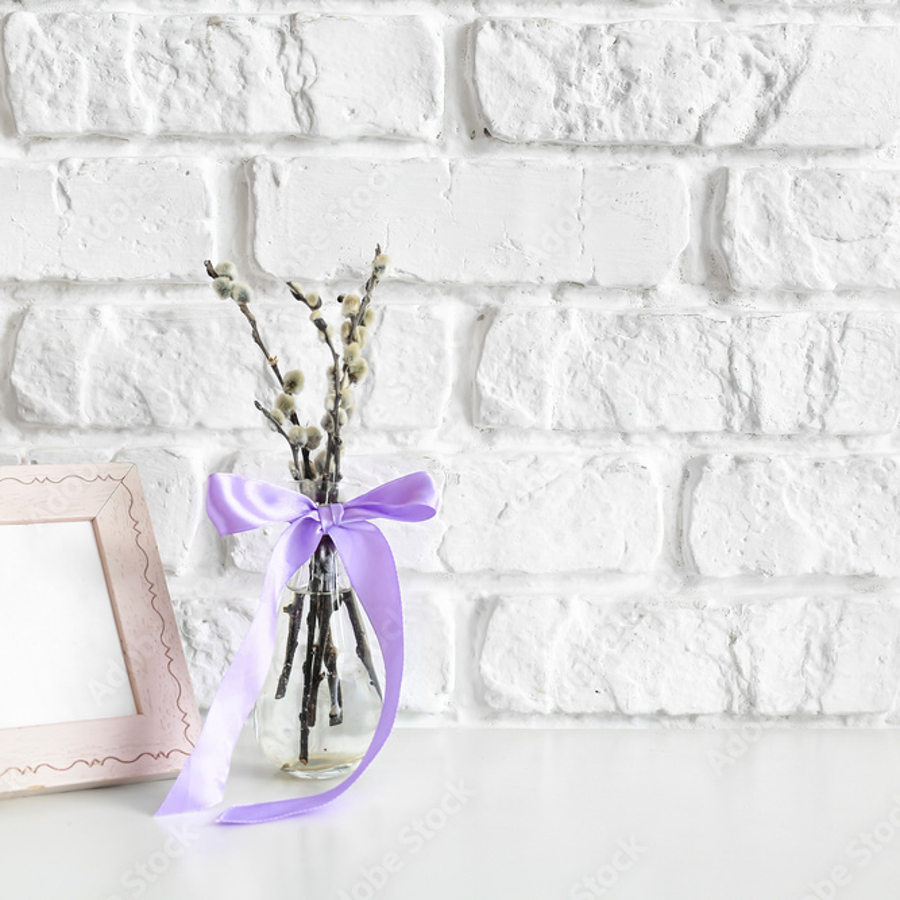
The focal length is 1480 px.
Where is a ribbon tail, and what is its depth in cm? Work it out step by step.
Location: (390, 638)
Opposite edges: (298, 814), (387, 544)
Span in pixels = √((387 - 298)² + (814 - 544)²) = 284 px
True span ≈ 12.5 cm
Depth = focal length · true span / span in pixels = 1480 · 12.5 / 284 = 65.1 cm
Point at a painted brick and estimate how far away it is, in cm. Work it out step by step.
Location: (213, 89)
Opposite edges: (7, 69), (444, 77)
Span in pixels = √((444 - 7)² + (77 - 69)²) = 437 px
True span ≈ 21.5 cm
Depth = focal length · true span / span in pixels = 1480 · 21.5 / 437 = 72.8 cm
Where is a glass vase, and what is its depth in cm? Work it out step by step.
Location: (319, 668)
Opposite edges: (316, 776), (327, 482)
Span in pixels = √((327 - 316)² + (776 - 482)²) = 294 px
True span ≈ 13.3 cm
Depth = focal length · true span / span in pixels = 1480 · 13.3 / 294 = 67.0 cm
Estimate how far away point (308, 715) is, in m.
0.662
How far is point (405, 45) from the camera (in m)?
0.726
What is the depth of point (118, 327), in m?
0.737
